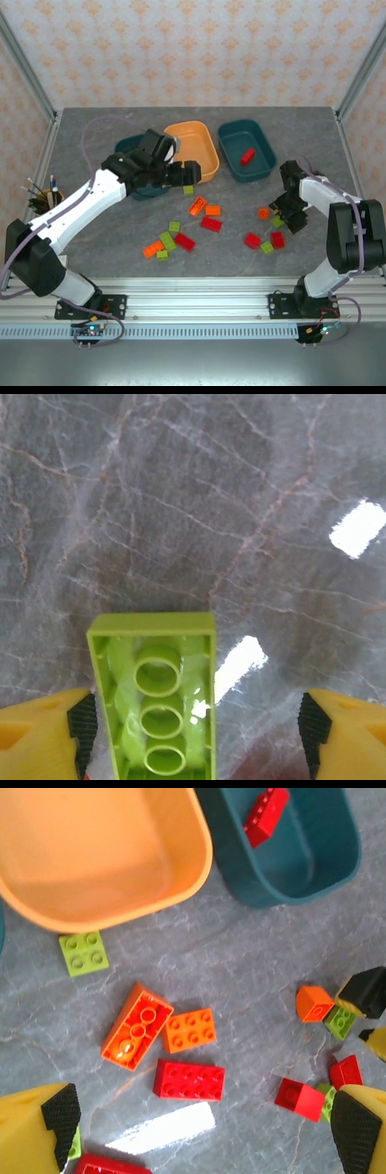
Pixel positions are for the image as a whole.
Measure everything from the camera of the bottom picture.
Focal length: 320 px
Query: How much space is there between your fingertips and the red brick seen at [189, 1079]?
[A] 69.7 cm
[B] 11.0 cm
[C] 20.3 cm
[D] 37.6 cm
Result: C
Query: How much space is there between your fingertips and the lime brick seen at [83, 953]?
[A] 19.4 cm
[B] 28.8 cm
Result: A
